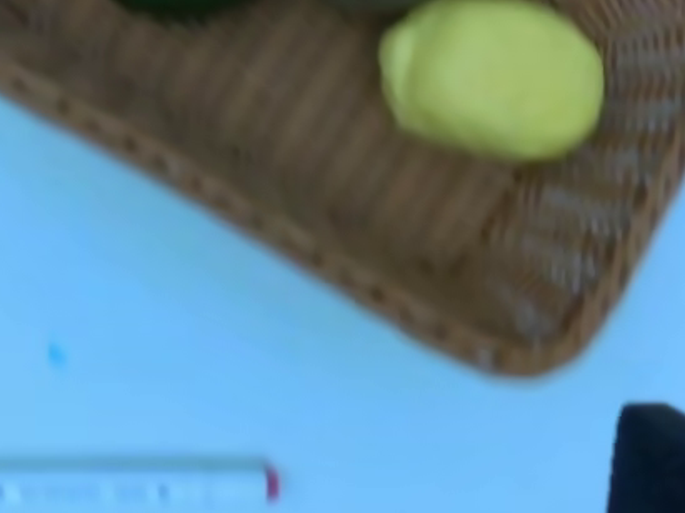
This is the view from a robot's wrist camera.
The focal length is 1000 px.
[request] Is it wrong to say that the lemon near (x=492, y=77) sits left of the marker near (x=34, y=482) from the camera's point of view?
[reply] yes
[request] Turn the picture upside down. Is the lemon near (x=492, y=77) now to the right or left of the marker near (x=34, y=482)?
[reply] left
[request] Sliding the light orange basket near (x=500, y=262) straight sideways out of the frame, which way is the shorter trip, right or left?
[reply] right
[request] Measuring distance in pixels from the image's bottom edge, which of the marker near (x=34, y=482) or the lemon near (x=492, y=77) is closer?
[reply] the marker
